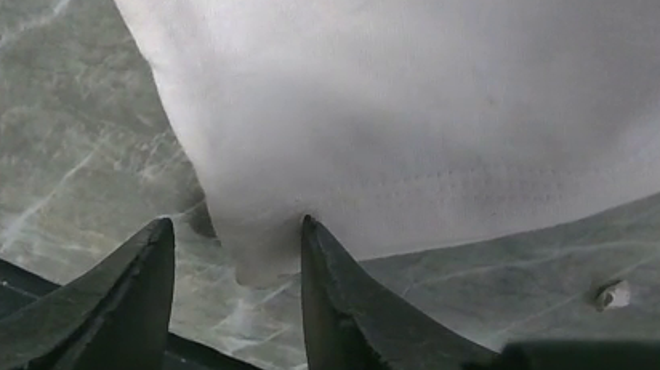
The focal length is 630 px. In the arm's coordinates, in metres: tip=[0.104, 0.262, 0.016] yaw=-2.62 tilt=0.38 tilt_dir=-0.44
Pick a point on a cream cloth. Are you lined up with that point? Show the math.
Cream cloth: pixel (434, 10)
Spot straight below the gripper: (239, 228)
Offset right in the picture ≈ 0.038 m
Offset up in the picture ≈ 0.056 m
Picture right, in the arm's axes = (cos(yaw), sin(yaw)) = (cos(-2.62), sin(-2.62)) = (-0.867, -0.498)
Picture up, in the arm's axes = (-sin(yaw), cos(yaw)) = (0.498, -0.867)
Move = offset right × picture right + offset up × picture up = 0.038 × (-0.867, -0.498) + 0.056 × (0.498, -0.867) = (-0.005, -0.067) m
New position = tip + move = (0.104, 0.262) + (-0.005, -0.067) = (0.099, 0.195) m
Distance to move = √((-0.005)² + (-0.067)²) = 0.067 m
Lined up (within 0.02 m)? 0.067 ≥ 0.02, so no
